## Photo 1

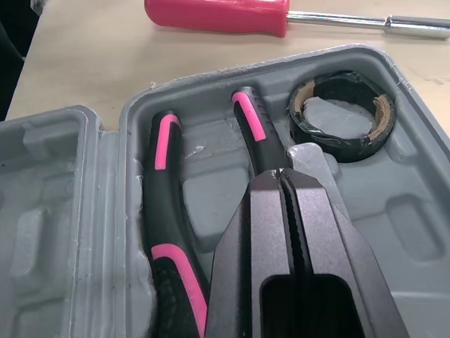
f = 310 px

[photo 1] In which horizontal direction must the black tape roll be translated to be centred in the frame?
left

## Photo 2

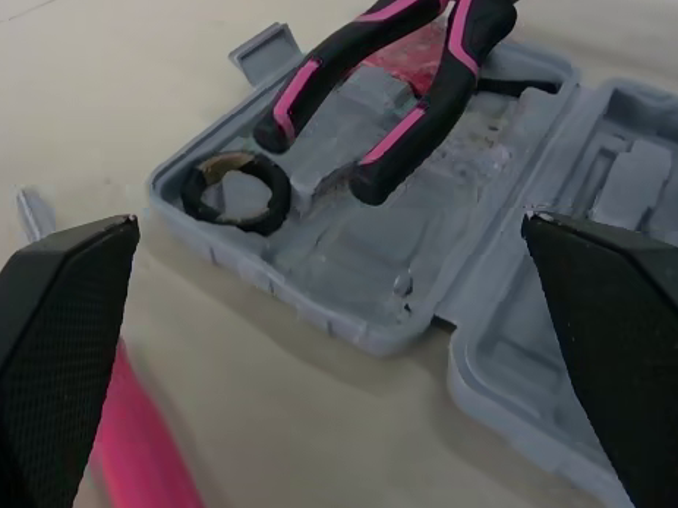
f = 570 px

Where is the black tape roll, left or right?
left

